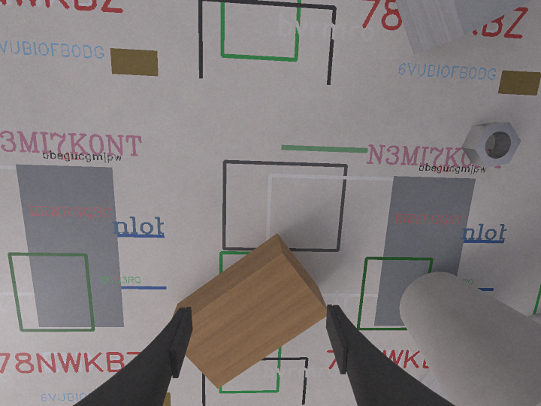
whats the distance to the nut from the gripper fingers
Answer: 7.3 inches
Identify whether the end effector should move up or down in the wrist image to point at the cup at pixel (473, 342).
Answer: down
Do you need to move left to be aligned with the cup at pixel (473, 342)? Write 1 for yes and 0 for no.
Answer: 0
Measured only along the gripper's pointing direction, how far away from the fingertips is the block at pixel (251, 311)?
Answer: 1.4 inches
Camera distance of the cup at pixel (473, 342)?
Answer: 6.6 inches
